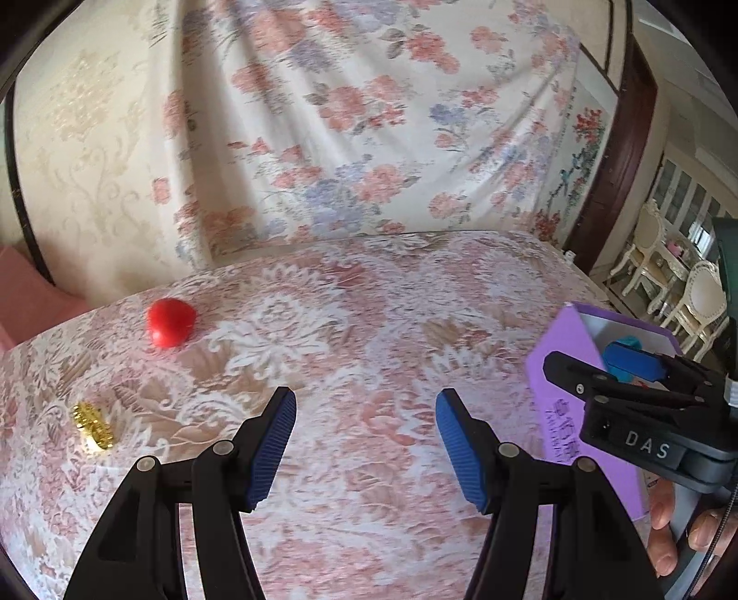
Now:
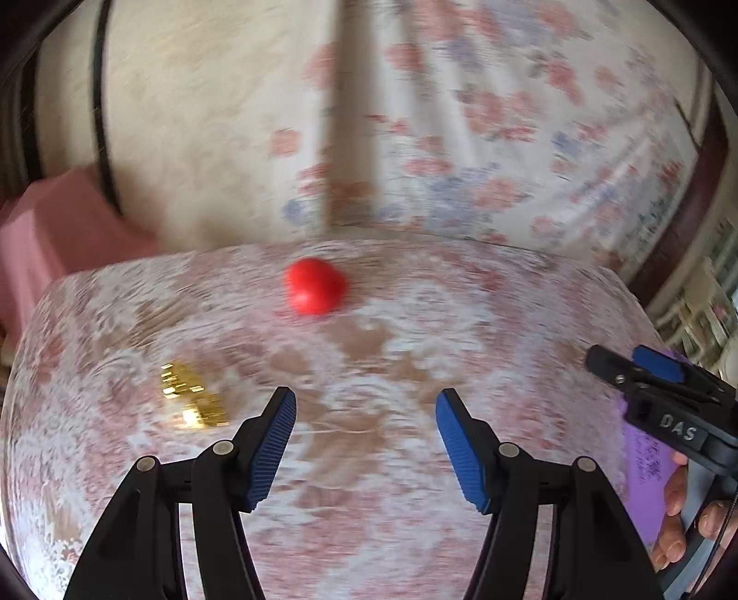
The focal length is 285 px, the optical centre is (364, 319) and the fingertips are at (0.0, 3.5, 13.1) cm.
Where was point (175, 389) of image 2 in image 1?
[81, 424]
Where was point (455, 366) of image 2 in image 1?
[293, 372]
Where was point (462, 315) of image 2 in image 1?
[310, 319]
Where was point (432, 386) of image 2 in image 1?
[267, 394]
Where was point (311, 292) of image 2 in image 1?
[160, 330]
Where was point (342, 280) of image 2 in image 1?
[194, 311]
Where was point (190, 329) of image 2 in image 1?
[93, 376]
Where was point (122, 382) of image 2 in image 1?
[54, 425]
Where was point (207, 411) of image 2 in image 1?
[100, 437]
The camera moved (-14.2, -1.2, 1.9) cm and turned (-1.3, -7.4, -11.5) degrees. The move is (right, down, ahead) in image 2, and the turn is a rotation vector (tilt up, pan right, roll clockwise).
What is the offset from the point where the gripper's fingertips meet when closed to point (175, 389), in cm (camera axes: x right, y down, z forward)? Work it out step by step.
Match in image 1: (81, 424)
Lens distortion: too large to triangulate
Depth by eye ≈ 20.5 cm
Right of the camera ≈ -16.5 cm
Down from the camera ≈ 6.2 cm
From the fingertips = (right, down, depth) - fingertips = (-16.5, 6.2, 20.5) - (0.0, 3.5, 13.1) = (-16.5, 2.7, 7.4) cm
If I closed now, would that point be between the fingertips? no
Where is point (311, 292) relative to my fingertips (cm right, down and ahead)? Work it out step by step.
Match in image 1: (160, 330)
Lens distortion: too large to triangulate
Depth by eye ≈ 27.6 cm
Right of the camera = (x - centre x) · depth / focal length = (311 - 364) · 27.6 / 285 = -5.1 cm
Down from the camera = (y - centre y) · depth / focal length = (292 - 319) · 27.6 / 285 = -2.6 cm
From the fingertips = (right, down, depth) - fingertips = (-5.1, -2.6, 27.6) - (0.0, 3.5, 13.1) = (-5.1, -6.1, 14.5) cm
If I closed now, would that point be between the fingertips? no
